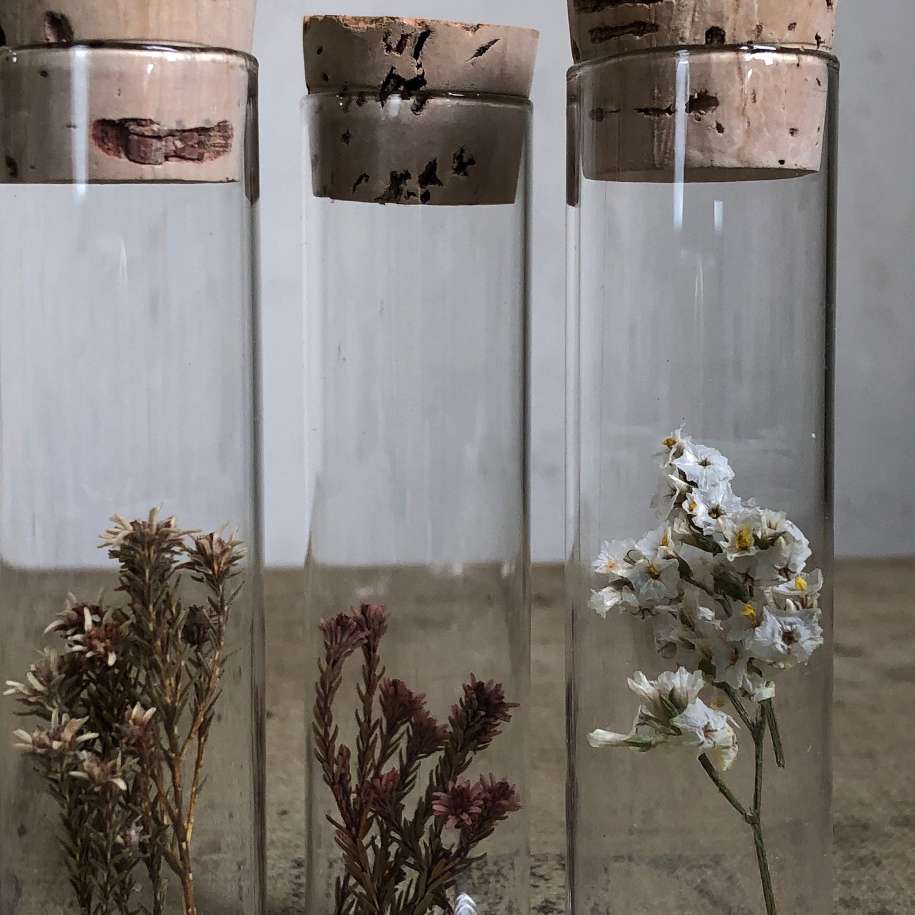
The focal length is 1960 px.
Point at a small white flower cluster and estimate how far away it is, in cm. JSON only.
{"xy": [711, 598], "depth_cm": 21.8}
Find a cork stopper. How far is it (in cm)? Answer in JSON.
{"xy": [416, 109], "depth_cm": 22.7}
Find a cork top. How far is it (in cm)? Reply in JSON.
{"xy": [416, 56], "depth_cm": 22.6}
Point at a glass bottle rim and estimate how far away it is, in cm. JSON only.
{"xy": [702, 53], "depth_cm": 21.5}
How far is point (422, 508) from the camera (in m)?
0.24
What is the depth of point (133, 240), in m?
0.22
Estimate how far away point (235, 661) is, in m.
0.23
